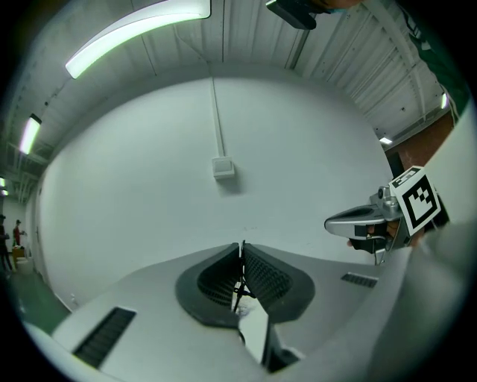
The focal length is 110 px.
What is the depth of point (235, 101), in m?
0.59
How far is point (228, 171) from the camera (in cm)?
44.0
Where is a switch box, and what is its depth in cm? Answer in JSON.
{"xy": [223, 168], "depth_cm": 44.1}
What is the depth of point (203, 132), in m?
0.52
